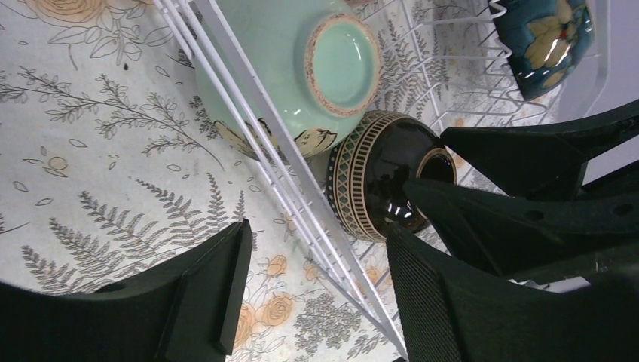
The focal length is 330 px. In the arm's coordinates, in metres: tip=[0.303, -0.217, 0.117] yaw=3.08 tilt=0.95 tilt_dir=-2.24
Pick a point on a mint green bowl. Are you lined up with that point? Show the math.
Mint green bowl: at (309, 44)
Where the gripper would land if lowered straight down: (225, 194)
Gap right in the image ~ 0.010 m
Gap up in the image ~ 0.085 m
Image right, in the arm's axes = (cos(yaw), sin(yaw)) = (cos(3.08), sin(3.08)) = (-0.998, 0.062)
Image up, in the arm's axes = (-sin(yaw), cos(yaw)) = (-0.062, -0.998)
Move = gap right * image right + gap up * image up = 0.010 * (-0.998, 0.062) + 0.085 * (-0.062, -0.998) = (-0.015, -0.084) m
Target = tip + move = (0.303, -0.217) + (-0.015, -0.084) = (0.288, -0.301) m
Length of the move = sqrt((-0.015)**2 + (-0.084)**2) = 0.085 m
Lined up (within 0.02 m)? 0.085 >= 0.02, so no
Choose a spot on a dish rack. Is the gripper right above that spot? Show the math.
Dish rack: at (491, 56)
Where the gripper would land if lowered straight down: (225, 194)
Gap right in the image ~ 0.370 m
Gap up in the image ~ 0.150 m
Image right, in the arm's axes = (cos(yaw), sin(yaw)) = (cos(3.08), sin(3.08)) = (-0.998, 0.062)
Image up, in the arm's axes = (-sin(yaw), cos(yaw)) = (-0.062, -0.998)
Move = gap right * image right + gap up * image up = 0.370 * (-0.998, 0.062) + 0.150 * (-0.062, -0.998) = (-0.379, -0.127) m
Target = tip + move = (0.303, -0.217) + (-0.379, -0.127) = (-0.076, -0.344) m
Length of the move = sqrt((-0.379)**2 + (-0.127)**2) = 0.400 m
Lined up (within 0.02 m)? 0.400 >= 0.02, so no
